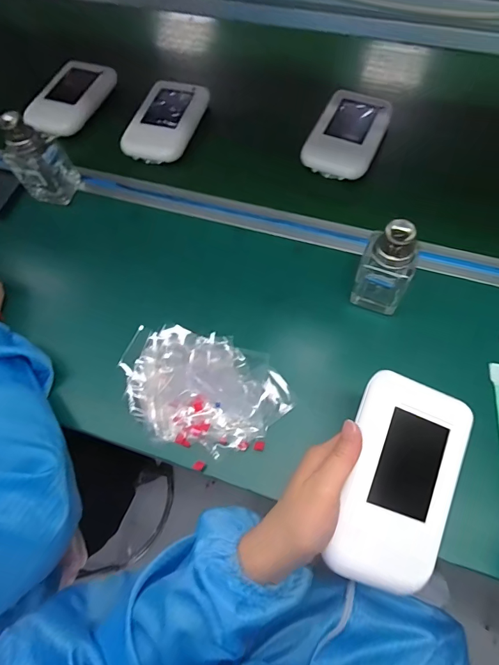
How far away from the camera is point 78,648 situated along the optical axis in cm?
30.6

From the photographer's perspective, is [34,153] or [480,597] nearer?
[34,153]

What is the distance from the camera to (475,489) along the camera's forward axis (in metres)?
0.40

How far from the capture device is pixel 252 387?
16.37 inches

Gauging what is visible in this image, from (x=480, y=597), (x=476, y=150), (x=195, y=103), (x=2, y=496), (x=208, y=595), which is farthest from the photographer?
(x=480, y=597)

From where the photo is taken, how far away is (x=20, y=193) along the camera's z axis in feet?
1.94

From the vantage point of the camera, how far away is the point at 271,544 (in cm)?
28.2

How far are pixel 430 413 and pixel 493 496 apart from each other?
0.529ft

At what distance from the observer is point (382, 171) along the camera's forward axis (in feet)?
2.62

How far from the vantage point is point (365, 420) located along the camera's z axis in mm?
310

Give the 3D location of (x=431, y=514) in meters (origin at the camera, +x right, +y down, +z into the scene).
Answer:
(0.144, 0.142, 0.305)

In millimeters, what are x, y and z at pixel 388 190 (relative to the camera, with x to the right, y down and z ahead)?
(303, -309, 812)

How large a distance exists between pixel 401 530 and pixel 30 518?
0.993 feet

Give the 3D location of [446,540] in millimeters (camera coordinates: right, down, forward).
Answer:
(208, 217, 408)

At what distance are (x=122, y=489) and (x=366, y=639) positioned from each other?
0.39m

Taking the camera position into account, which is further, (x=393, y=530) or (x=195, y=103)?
(x=195, y=103)

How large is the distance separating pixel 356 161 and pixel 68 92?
1.575 feet

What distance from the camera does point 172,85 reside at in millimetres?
626

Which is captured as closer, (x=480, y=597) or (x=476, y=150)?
(x=476, y=150)

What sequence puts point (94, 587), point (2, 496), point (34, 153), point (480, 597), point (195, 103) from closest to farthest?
point (2, 496), point (94, 587), point (34, 153), point (195, 103), point (480, 597)

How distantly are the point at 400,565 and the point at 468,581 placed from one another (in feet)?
3.13

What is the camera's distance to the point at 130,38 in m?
0.76

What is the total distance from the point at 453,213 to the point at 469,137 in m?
0.15
